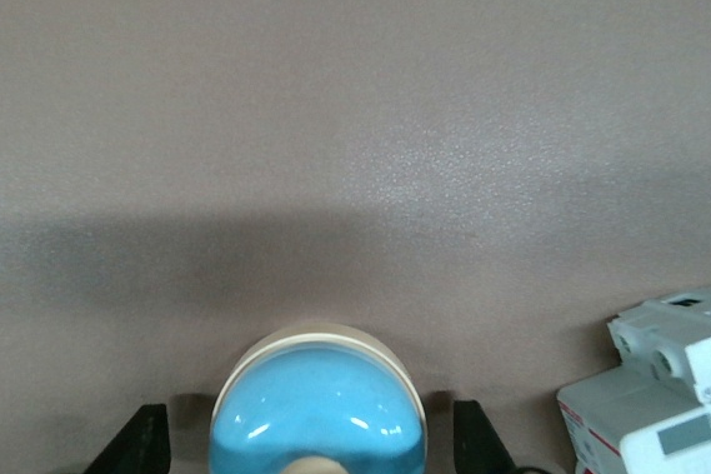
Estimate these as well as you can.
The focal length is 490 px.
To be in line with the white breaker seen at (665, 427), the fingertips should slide 8.9 centimeters to the right.
